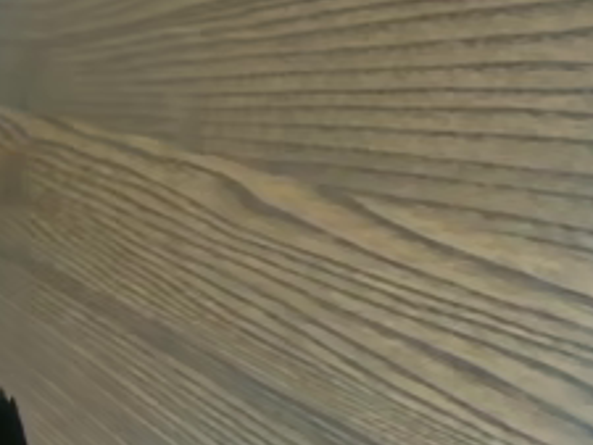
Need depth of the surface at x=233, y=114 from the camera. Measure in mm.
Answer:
344mm from the camera.
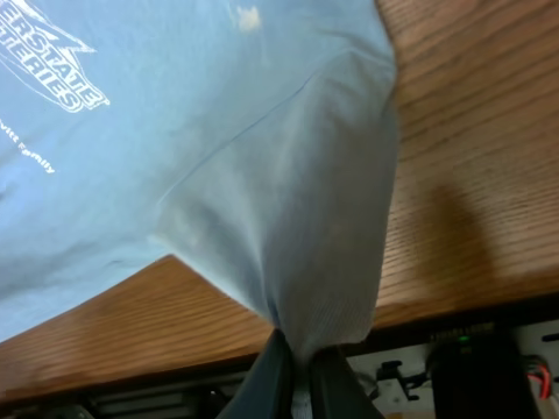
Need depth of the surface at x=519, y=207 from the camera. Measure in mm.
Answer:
232mm from the camera.
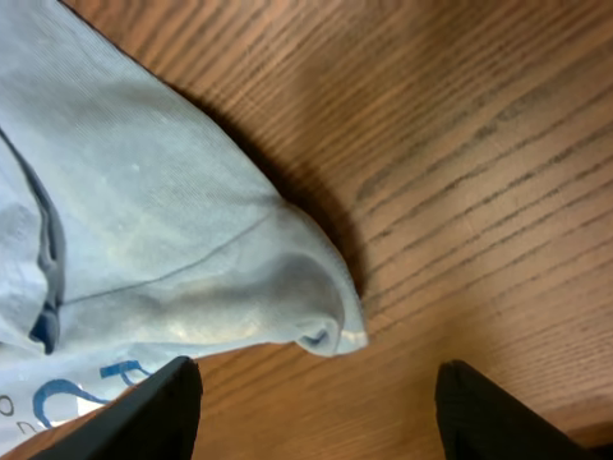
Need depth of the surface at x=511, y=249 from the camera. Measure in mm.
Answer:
155mm from the camera.
